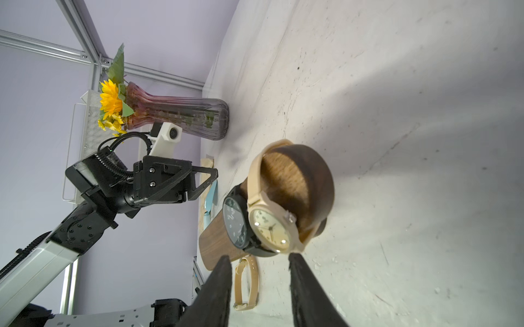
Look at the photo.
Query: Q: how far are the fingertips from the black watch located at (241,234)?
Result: 43 mm
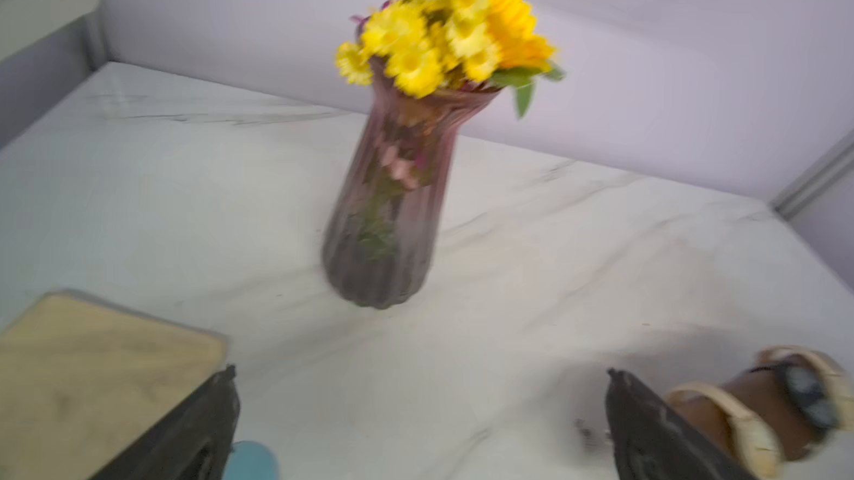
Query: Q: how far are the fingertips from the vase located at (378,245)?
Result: 187 mm
